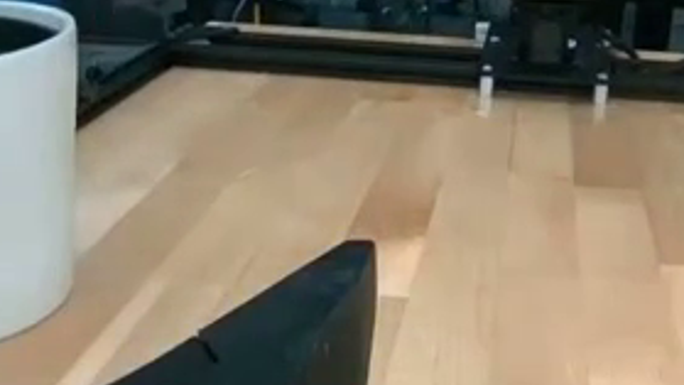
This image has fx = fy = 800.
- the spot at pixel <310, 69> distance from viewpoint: 79 centimetres
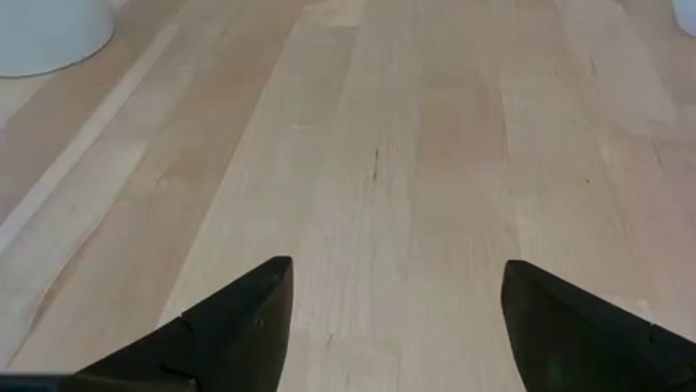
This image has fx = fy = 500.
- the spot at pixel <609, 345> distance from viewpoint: 7 centimetres
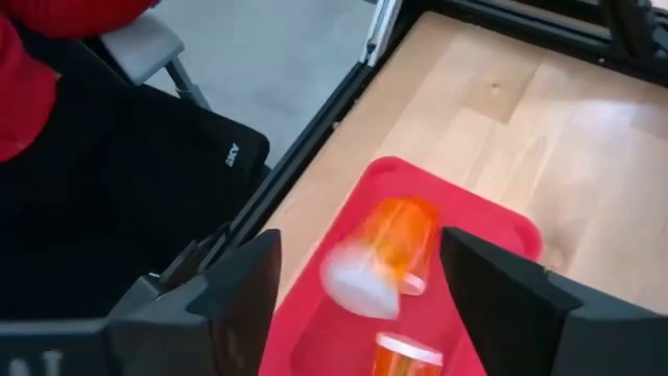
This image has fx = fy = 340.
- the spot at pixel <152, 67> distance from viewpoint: 52 centimetres
